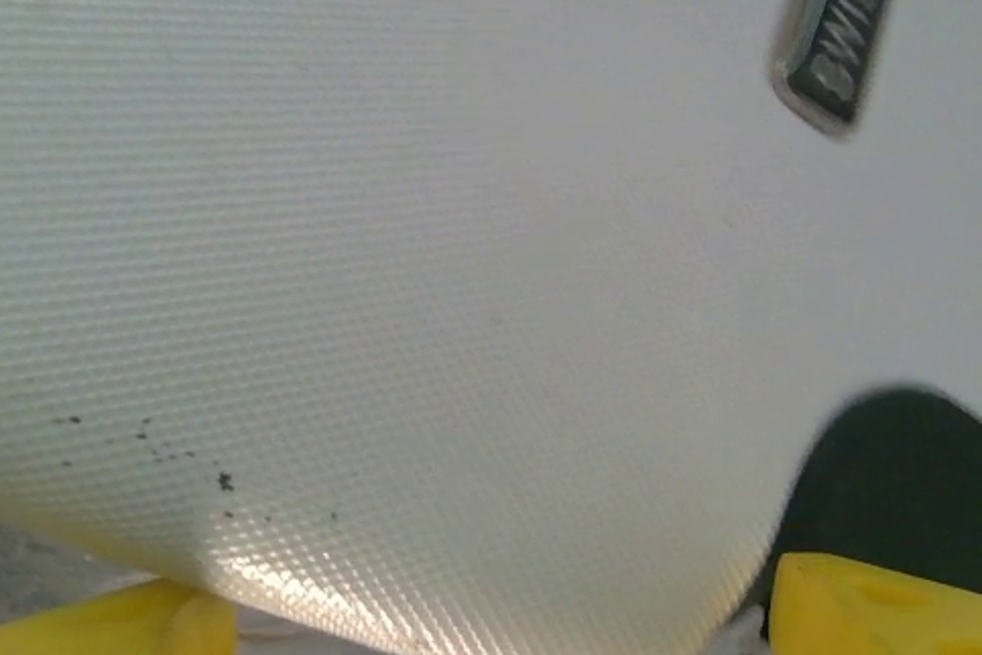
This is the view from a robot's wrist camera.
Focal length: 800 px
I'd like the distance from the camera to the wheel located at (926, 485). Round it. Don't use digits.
Fourteen centimetres

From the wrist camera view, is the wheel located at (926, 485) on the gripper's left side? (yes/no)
No

